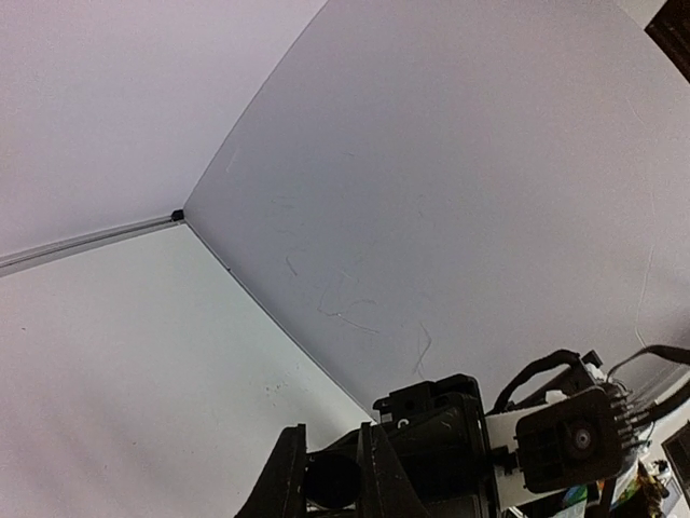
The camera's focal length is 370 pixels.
<question>I need to know if the spot at pixel x=136, y=269 is closer than 30 cm to the camera.</question>
<answer>No.</answer>
<question>From the viewpoint of this shot, is the spot at pixel x=300, y=246 under 100 cm away?</question>
<answer>Yes.</answer>
<question>How far is the spot at pixel x=47, y=421 from me, looking through this camera (cm)? No need to be exact.</question>
<answer>The spot at pixel x=47, y=421 sits about 33 cm away.</answer>
<question>distance the spot at pixel x=47, y=421 and the spot at pixel x=183, y=113
I need it in cm. No need to be exact.</question>
<answer>I get 54 cm.</answer>
<question>Which one is more distant from the lens: the spot at pixel x=583, y=420 or the spot at pixel x=635, y=240?</question>
<answer>It's the spot at pixel x=635, y=240.</answer>
<question>Check: the spot at pixel x=183, y=113 nearer than 100 cm to camera?</question>
<answer>Yes.</answer>
<question>At what distance from the camera does the spot at pixel x=331, y=146 appear (cm)? No need to be exact.</question>
<answer>70 cm or so.</answer>
